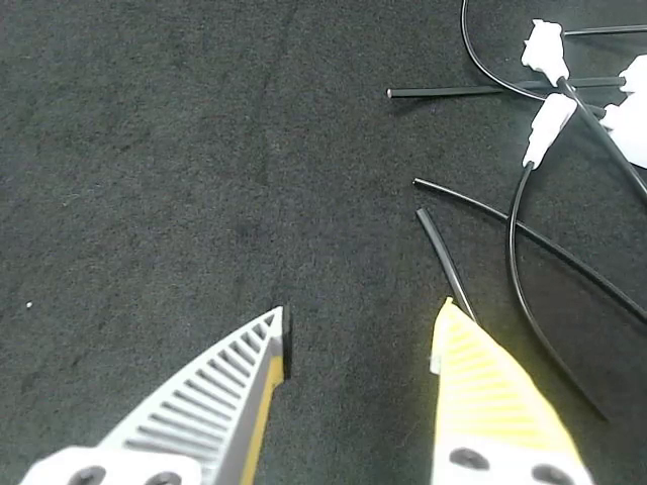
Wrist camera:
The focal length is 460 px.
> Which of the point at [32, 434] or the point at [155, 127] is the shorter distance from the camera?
point at [32, 434]
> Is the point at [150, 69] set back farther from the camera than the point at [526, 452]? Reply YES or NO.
YES.
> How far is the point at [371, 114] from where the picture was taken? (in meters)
0.247
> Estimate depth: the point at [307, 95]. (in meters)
0.252
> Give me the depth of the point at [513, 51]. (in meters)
0.267
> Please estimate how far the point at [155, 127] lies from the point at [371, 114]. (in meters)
0.115
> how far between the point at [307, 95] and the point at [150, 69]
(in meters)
0.090
